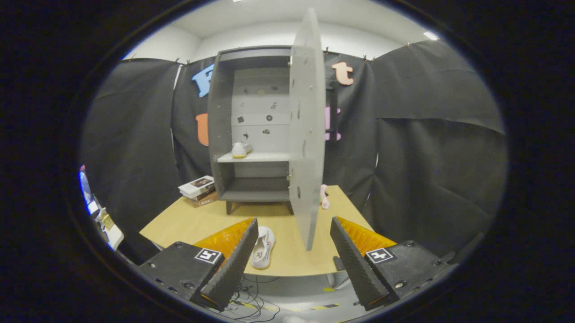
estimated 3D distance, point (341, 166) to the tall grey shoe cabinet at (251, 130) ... 38.3 cm
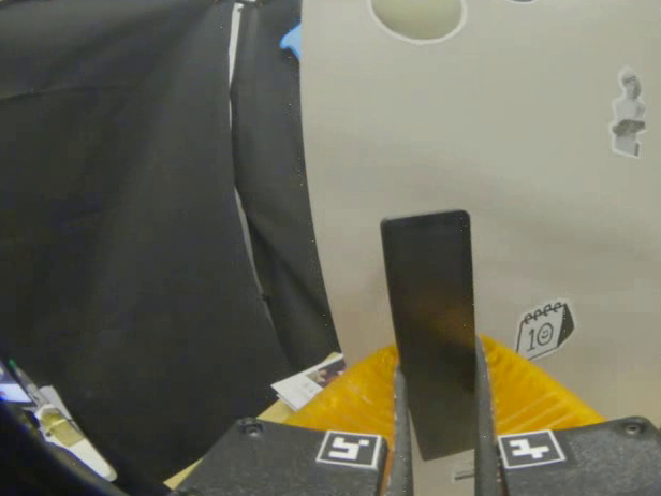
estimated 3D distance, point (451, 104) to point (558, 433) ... 15.2 cm
